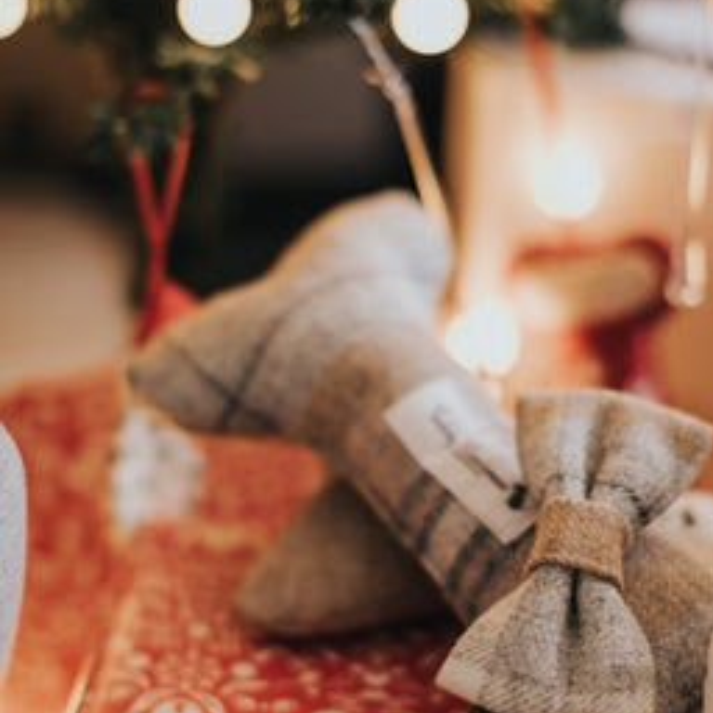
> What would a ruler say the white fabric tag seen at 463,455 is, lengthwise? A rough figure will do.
~6 centimeters
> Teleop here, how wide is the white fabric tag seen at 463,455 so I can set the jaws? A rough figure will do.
~3 centimeters
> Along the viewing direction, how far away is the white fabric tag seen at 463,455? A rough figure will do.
~61 centimeters
